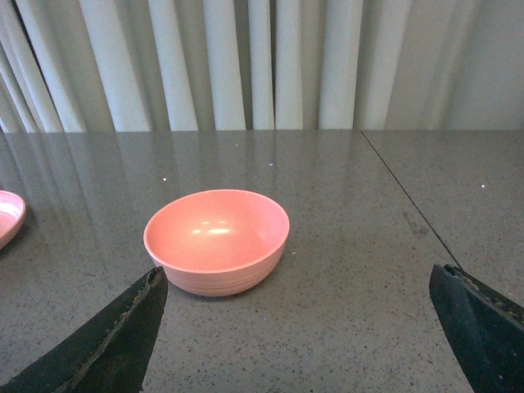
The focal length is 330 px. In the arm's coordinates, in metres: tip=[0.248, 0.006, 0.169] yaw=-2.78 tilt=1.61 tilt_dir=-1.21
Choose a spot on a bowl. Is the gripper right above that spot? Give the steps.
Bowl: pixel (217, 241)
Spot straight below the gripper: below the picture
Error right in the picture ≈ -0.063 m
Error up in the picture ≈ 0.223 m
Picture right, in the arm's axes = (cos(yaw), sin(yaw)) = (cos(-2.78), sin(-2.78)) = (-0.935, -0.354)
Picture up, in the arm's axes = (-sin(yaw), cos(yaw)) = (0.354, -0.935)
Move = error right * picture right + error up * picture up = -0.063 * (-0.935, -0.354) + 0.223 * (0.354, -0.935) = (0.138, -0.186) m
Goal = tip + move = (0.248, 0.006) + (0.138, -0.186) = (0.386, -0.180) m
Length of the move = sqrt(0.138^2 + (-0.186)^2) = 0.232 m
Lined up (within 0.02 m)? 0.232 >= 0.02, so no
